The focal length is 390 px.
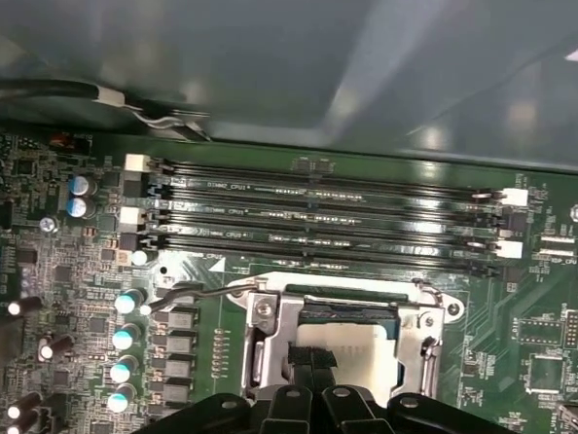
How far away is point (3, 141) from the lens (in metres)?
0.163

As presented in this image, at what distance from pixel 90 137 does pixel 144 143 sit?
2.3cm

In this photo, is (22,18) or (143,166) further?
(143,166)

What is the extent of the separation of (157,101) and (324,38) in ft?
0.251

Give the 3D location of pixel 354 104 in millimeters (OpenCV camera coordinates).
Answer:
(18, -30, 105)

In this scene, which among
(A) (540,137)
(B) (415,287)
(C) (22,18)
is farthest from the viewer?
(B) (415,287)

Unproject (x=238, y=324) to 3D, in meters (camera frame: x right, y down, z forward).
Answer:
(-0.022, 0.047, 0.166)

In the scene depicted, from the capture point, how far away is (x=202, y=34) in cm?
7.4

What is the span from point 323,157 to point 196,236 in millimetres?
64

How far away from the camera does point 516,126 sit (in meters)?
0.109

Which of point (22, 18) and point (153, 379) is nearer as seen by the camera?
point (22, 18)

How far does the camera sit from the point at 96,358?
165mm

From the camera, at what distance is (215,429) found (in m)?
0.096

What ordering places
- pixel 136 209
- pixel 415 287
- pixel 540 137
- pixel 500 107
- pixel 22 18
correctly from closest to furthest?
1. pixel 22 18
2. pixel 500 107
3. pixel 540 137
4. pixel 136 209
5. pixel 415 287

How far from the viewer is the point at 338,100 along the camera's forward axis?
10.5 centimetres

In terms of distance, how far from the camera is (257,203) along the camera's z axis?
6.48 inches

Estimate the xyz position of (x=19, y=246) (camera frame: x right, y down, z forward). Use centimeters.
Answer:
(-11.6, 1.3, 16.4)

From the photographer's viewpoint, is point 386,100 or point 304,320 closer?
point 386,100

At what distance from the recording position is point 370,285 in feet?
0.546

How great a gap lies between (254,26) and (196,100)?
0.198ft

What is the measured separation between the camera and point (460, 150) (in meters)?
0.152

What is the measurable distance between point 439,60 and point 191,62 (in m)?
0.054

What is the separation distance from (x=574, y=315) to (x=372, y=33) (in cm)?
17.2
